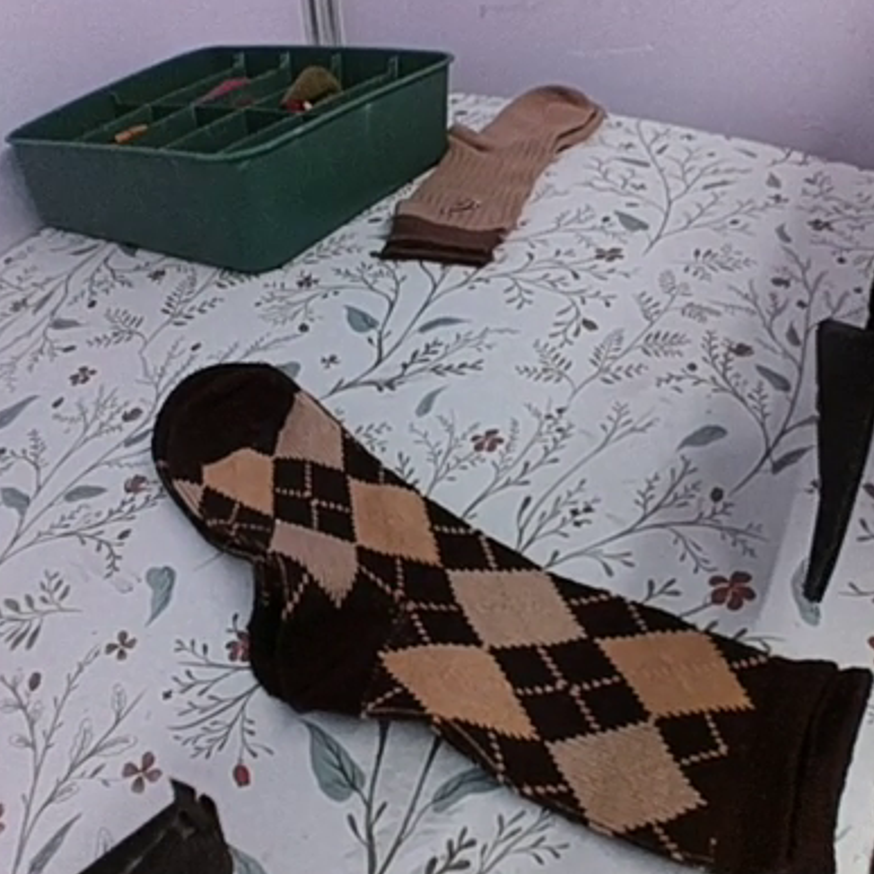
Q1. The green bin at 229,181 would fall on which page of a book spread, left or right, if the image is printed as-is?
A1. Left

Q2. In normalised coordinates running from -1 at the left edge to +1 at the right edge, is the green bin at 229,181's horizontal coordinate negative or positive?
A2. Negative

Q3. Which side should I shove the fabric at 696,746 from, right or left, so it slides out of the frame across the more distant side edge?
A3. Right

Q4. Is the fabric at 696,746 farther from the right or left edge of the photo?
A4. Left

